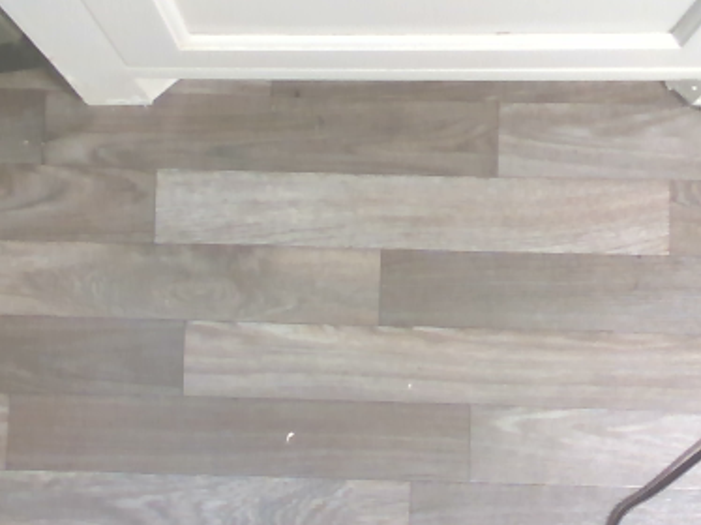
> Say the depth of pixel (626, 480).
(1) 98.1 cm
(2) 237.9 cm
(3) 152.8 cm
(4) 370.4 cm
(1) 98.1 cm
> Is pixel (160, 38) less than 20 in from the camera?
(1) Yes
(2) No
(2) No
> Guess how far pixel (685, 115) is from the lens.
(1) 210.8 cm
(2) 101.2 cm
(2) 101.2 cm
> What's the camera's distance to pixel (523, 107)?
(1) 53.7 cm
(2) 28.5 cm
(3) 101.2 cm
(3) 101.2 cm
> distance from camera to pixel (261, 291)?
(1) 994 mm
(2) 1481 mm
(1) 994 mm
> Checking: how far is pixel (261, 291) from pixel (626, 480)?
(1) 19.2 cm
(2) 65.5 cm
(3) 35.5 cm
(3) 35.5 cm
